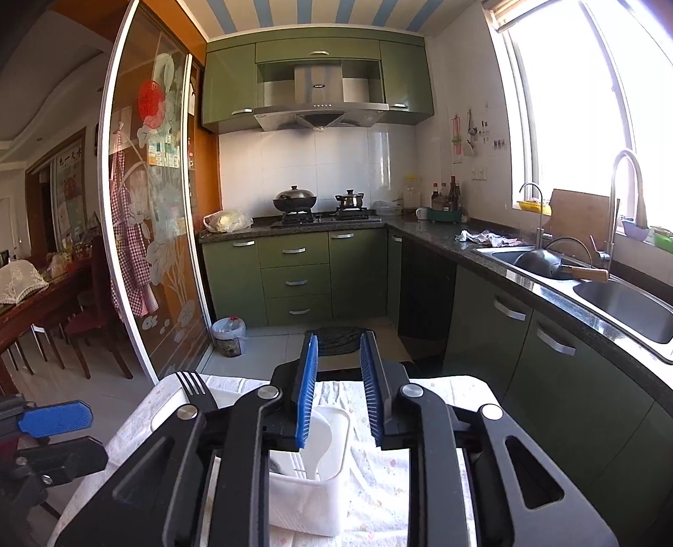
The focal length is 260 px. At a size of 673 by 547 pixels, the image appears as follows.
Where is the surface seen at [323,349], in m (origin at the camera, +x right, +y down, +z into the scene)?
(-0.090, 0.509, 1.720)

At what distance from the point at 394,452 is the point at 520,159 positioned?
1.516 metres

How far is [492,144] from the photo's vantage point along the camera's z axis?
48.27 inches

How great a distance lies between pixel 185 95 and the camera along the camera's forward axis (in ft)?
4.027

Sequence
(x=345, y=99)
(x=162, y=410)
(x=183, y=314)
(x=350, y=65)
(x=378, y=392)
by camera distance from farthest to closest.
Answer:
(x=345, y=99) → (x=350, y=65) → (x=183, y=314) → (x=162, y=410) → (x=378, y=392)

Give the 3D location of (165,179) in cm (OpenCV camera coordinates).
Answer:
(-95.6, -53.6, 119.0)

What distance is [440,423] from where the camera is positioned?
61mm

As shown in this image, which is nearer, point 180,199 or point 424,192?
point 180,199

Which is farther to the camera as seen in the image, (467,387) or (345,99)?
(345,99)

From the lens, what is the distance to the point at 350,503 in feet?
0.666

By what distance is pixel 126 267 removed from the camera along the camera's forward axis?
0.860 m

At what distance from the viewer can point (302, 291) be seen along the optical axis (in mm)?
1822

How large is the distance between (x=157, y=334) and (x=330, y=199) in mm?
1679

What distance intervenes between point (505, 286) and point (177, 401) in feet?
2.609

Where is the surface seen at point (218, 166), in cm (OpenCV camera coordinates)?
(-101.0, -92.5, 197.5)

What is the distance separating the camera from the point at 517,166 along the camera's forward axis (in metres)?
1.106

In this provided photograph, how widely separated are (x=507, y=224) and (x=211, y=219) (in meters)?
1.881

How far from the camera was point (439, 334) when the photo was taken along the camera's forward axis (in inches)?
42.38

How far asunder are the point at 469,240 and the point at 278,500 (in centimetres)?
116.4

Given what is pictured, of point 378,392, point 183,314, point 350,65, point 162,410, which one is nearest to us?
point 378,392

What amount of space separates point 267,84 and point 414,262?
1941mm

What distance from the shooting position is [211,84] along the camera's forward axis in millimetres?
1439

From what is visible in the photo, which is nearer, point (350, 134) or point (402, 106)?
point (402, 106)
